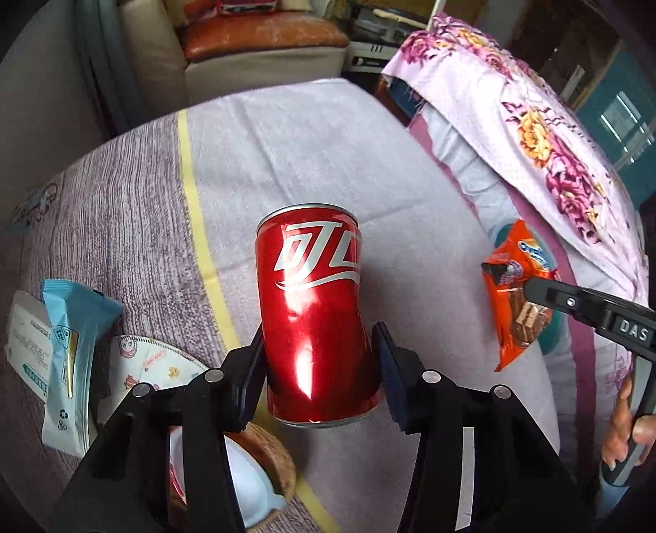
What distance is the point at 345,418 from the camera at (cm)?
8.6 centimetres
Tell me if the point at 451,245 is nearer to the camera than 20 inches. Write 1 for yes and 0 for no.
1
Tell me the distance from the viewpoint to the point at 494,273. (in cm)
13.7 centimetres
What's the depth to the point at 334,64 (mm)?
794 millimetres
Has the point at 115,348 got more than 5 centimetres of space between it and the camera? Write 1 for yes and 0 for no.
1
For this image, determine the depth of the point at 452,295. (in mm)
186 millimetres
